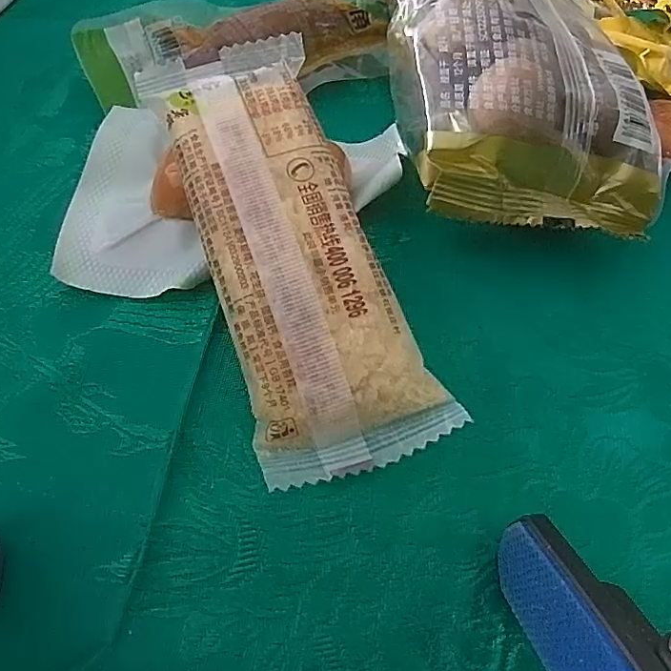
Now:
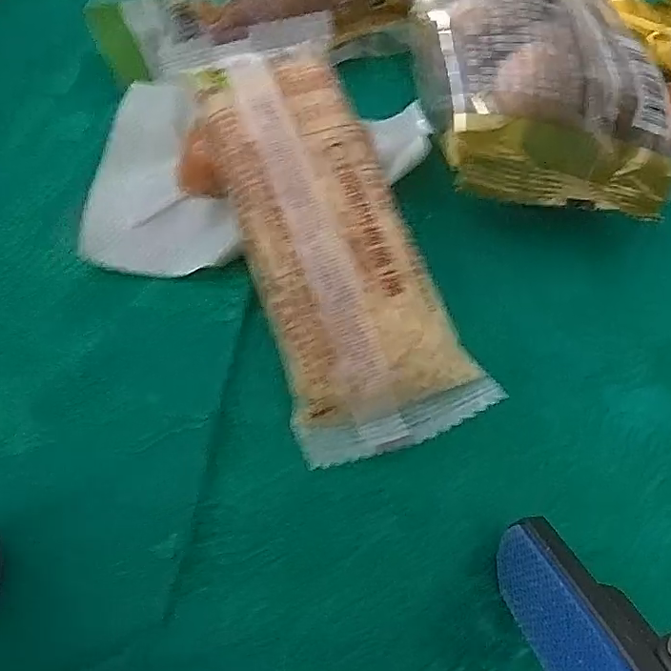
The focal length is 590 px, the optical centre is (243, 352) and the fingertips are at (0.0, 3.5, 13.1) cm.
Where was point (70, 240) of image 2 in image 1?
[47, 260]
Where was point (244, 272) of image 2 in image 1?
[212, 294]
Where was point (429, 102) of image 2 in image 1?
[406, 123]
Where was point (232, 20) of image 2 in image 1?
[212, 44]
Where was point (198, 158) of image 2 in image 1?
[170, 180]
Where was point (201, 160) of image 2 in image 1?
[173, 182]
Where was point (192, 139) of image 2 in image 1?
[166, 162]
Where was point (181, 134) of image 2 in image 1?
[157, 157]
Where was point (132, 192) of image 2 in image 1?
[106, 214]
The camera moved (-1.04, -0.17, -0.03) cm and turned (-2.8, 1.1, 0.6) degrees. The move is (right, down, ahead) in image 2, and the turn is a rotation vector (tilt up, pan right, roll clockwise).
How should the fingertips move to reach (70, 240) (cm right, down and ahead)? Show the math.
In image 1: (47, 260)
Lens distortion: small
Without the rotation = (47, 260) rotated by (2.8, -1.1, -0.6) degrees = (31, 232)
Parallax in x = 31 - 70 = -39 px
Pixels from centre = 31 - 243 = -212 px
Depth = (focal length × move right - pixels from centre × move ahead) / parallax = (590 × (-1.04) - (-212) × (-0.03)) / (-39) = (-613.6 - 6.36) / (-39) = -619.96 / (-39) = 15.9 cm
Right of the camera ≈ -4.9 cm
Down from the camera ≈ -3.2 cm
Offset = (right, down, depth) - fingertips = (-4.9, -3.2, 15.9) - (0.0, 3.5, 13.1) = (-4.9, -6.7, 2.8) cm
Between the fingers? no
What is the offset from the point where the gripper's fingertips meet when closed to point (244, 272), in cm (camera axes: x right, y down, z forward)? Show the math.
In image 1: (212, 294)
Lens distortion: small
Without the rotation = (212, 294) rotated by (2.8, -1.1, -0.6) degrees = (200, 265)
Parallax in x = 200 - 244 = -44 px
Pixels from centre = 200 - 243 = -43 px
Depth = (focal length × move right - pixels from centre × move ahead) / parallax = (590 × (-1.04) - (-43) × (-0.03)) / (-44) = (-613.6 - 1.29) / (-44) = -614.89 / (-44) = 14.0 cm
Right of the camera = (x - centre x) × depth / focal length = (244 - 243) × 14.0 / 590 = 0.0 cm
Down from the camera = (y - centre y) × depth / focal length = (272 - 352) × 14.0 / 590 = -1.9 cm
Offset = (right, down, depth) - fingertips = (0.0, -1.9, 14.0) - (0.0, 3.5, 13.1) = (0.0, -5.4, 0.9) cm
Between the fingers? no
